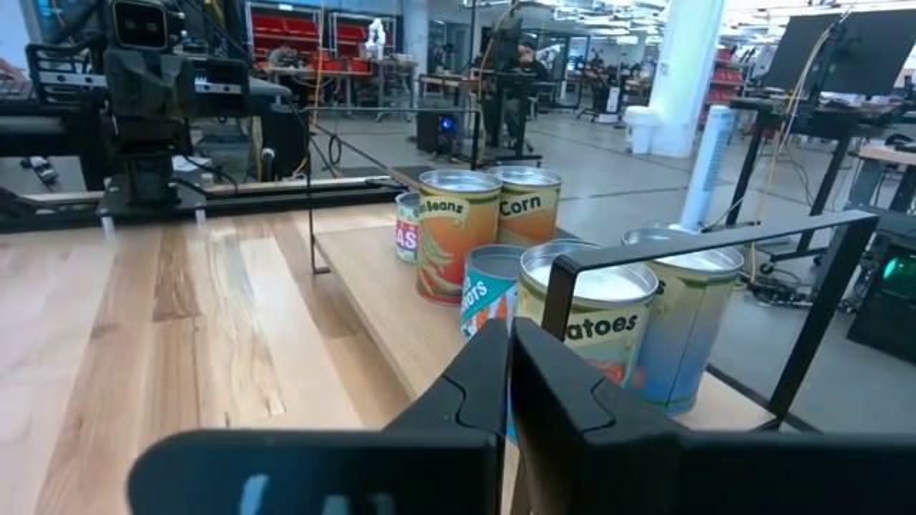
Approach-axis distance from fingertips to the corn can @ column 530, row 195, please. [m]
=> roughly 0.276 m
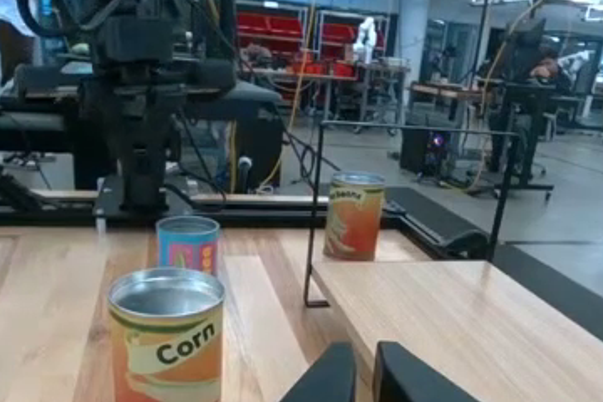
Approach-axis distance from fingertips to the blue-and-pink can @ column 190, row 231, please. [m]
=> roughly 0.332 m
